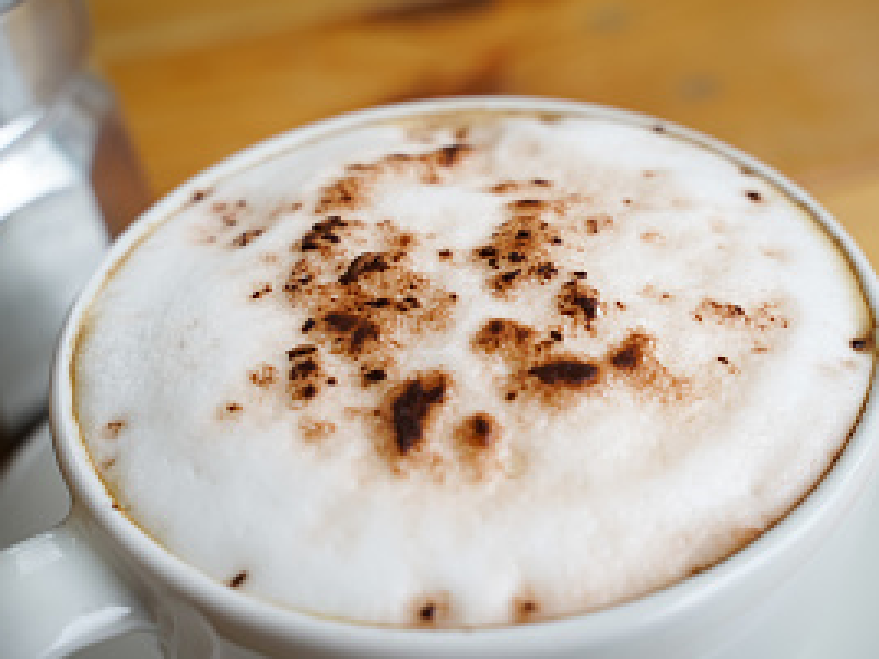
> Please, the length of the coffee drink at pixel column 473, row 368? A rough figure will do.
A ruler laid along the coffee drink at pixel column 473, row 368 would read about 4 inches.
